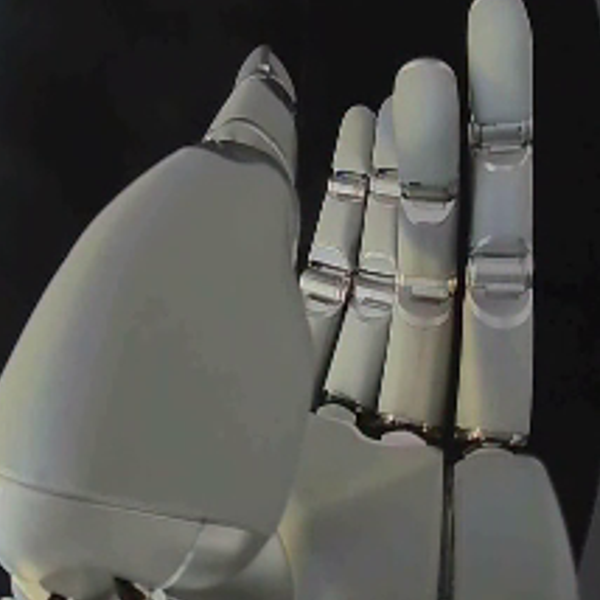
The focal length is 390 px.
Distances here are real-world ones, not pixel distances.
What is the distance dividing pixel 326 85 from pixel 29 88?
30.59 inches

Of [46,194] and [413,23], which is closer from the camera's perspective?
[413,23]

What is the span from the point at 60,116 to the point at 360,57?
686 mm

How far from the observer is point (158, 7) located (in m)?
0.67

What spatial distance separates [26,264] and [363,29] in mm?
844

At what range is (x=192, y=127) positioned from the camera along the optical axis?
25.82 inches

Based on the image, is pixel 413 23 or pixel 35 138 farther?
pixel 35 138

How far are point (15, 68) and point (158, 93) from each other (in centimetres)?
53.5

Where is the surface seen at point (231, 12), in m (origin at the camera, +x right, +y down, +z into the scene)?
(-0.125, -0.440, 0.637)

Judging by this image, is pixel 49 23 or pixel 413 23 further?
pixel 49 23

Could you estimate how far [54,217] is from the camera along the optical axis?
73.7 cm

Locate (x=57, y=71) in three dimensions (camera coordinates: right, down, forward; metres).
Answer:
(-0.592, -0.428, 0.735)

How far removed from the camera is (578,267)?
54.3 cm

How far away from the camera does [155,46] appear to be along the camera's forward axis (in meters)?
0.67

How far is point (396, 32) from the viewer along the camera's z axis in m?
0.58

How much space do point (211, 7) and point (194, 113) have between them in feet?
0.61

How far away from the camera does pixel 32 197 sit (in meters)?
0.75

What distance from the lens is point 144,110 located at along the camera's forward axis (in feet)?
2.23

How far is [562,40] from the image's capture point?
523mm

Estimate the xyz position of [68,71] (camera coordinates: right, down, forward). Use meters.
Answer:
(-0.550, -0.419, 0.727)

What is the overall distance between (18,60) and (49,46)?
13.5cm
